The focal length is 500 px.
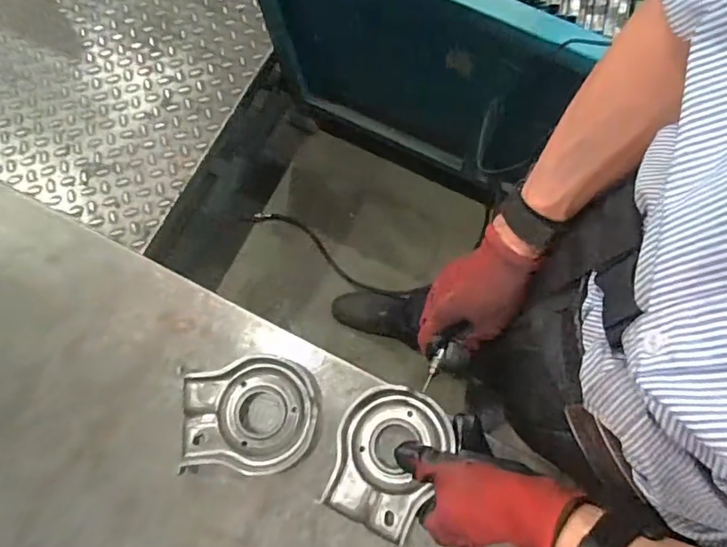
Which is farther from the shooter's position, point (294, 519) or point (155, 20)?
point (155, 20)

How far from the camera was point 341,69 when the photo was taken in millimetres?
1050

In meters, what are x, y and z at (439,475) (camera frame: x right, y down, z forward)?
(0.061, 0.162, 0.403)

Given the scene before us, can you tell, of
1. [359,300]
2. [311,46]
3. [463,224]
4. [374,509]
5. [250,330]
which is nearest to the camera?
[374,509]

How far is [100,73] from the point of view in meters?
1.06

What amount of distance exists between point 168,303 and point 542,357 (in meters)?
0.36

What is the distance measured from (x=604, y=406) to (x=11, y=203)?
58.1cm

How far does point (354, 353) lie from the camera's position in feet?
4.05

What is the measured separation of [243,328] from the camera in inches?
19.73

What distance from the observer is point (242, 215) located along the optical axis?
127.9cm

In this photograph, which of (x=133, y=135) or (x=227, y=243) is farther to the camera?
(x=227, y=243)

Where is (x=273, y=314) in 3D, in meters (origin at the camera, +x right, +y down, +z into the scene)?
(-0.222, 0.100, 1.256)

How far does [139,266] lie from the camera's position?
1.675ft

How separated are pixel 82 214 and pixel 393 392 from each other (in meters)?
0.83

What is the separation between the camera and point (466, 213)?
1.38 meters

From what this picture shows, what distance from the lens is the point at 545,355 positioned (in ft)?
1.32

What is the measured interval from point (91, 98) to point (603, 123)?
1.04 m

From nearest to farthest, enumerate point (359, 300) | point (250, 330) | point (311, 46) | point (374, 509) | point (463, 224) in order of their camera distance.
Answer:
point (374, 509)
point (250, 330)
point (311, 46)
point (359, 300)
point (463, 224)

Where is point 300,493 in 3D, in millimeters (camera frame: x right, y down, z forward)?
(-58, 202, 468)

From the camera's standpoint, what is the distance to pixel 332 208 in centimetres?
133.7

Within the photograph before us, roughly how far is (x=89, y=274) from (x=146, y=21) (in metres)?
0.82

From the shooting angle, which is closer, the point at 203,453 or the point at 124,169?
the point at 203,453

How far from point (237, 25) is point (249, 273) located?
0.56 metres
